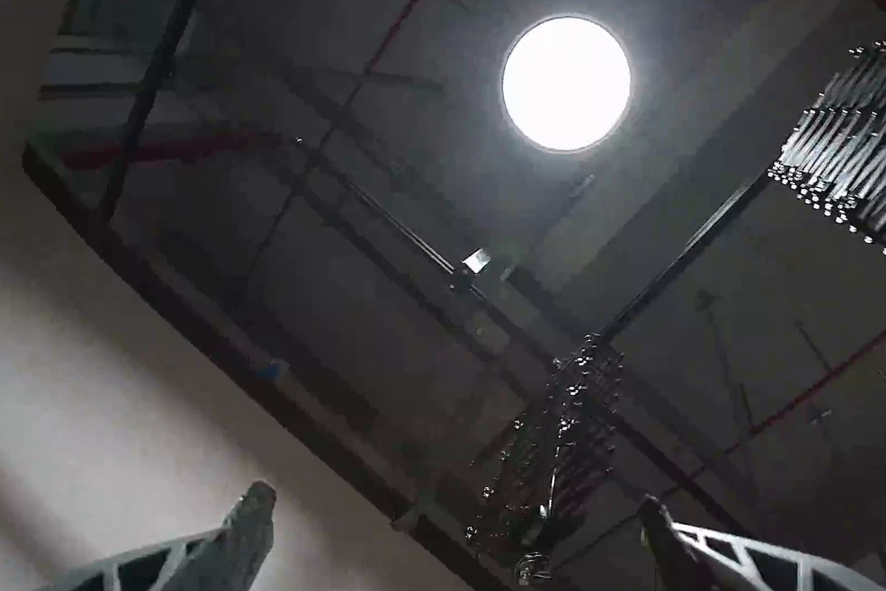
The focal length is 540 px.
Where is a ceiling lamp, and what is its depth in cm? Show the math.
Pixel: (564, 84)
Edge pixels: (566, 15), (566, 154)
Span in pixels = 154 − 15 = 139 px
Actual span ≈ 43.9 cm
Distance from the camera = focal length × actual span ÷ span in pixels = 540 × 43.9 ÷ 139 = 170.5 cm
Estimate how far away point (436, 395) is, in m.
4.024
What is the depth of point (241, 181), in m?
3.803
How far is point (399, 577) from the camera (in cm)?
205.1
